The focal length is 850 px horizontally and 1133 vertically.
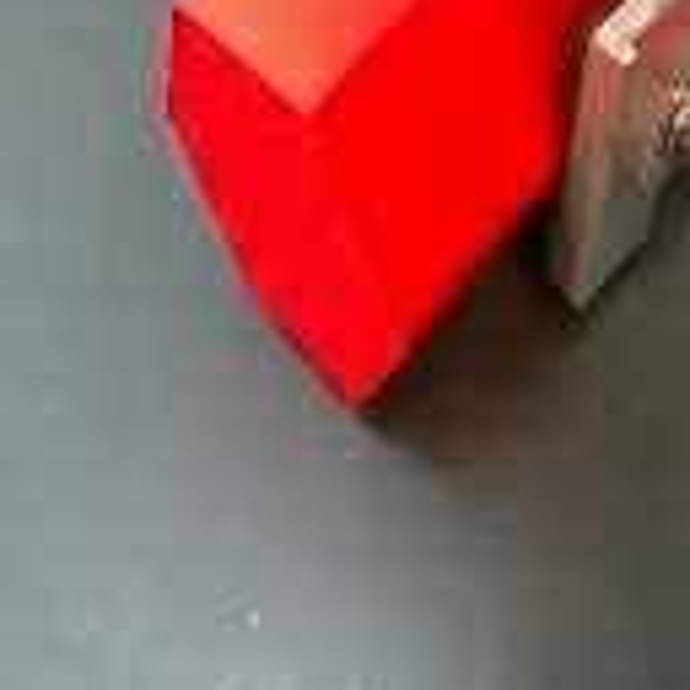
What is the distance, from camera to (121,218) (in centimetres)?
15.8

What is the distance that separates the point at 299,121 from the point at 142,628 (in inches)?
2.30

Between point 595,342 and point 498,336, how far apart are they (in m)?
0.02

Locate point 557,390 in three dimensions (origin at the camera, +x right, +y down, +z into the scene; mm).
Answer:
(34, 5, 131)

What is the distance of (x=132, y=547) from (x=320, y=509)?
0.03 m

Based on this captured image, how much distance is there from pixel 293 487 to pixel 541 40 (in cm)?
6.1

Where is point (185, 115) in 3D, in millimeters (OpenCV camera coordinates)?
(-24, -26, 130)

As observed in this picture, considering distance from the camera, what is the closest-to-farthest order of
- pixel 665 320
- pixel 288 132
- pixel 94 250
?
pixel 288 132
pixel 665 320
pixel 94 250

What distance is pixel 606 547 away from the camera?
119mm

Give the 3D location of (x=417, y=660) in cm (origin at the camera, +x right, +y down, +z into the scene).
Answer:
(1.0, 3.2, 11.5)

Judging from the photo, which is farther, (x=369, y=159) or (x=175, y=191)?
(x=175, y=191)

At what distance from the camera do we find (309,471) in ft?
0.43

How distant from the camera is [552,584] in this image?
0.12m

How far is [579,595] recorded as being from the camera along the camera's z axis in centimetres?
11.6

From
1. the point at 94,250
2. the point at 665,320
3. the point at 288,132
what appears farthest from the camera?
the point at 94,250

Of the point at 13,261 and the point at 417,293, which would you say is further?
the point at 13,261

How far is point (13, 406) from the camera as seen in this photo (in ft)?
0.47

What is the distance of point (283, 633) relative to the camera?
120 millimetres

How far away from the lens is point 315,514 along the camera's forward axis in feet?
0.42

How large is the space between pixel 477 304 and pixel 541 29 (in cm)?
3.7

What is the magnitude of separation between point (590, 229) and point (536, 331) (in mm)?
19

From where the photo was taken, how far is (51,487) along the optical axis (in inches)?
5.29

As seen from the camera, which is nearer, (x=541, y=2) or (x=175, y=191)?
(x=541, y=2)
